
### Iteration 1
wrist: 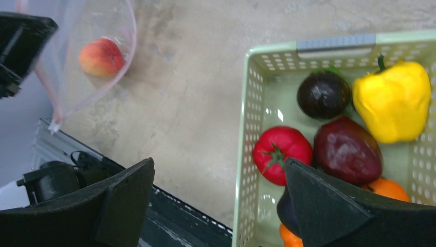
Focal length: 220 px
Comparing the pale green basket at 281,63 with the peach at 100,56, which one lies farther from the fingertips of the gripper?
the peach
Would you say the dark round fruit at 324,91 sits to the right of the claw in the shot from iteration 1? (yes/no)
yes
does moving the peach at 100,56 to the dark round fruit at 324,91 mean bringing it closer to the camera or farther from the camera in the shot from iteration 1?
closer

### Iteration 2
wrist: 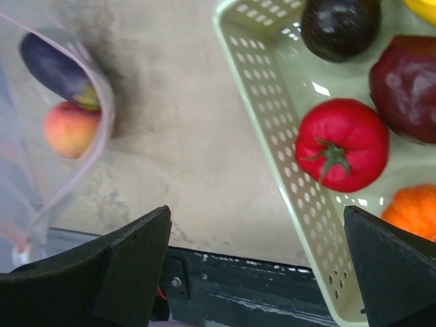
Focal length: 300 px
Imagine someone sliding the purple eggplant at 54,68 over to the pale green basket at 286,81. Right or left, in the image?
right
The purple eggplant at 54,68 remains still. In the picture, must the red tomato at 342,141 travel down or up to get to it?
up
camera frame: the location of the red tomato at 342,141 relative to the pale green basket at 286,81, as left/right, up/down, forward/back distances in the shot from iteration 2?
right: 1.5 in, down: 2.7 in and back: 2.9 in
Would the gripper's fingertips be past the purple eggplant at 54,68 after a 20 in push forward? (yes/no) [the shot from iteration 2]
yes
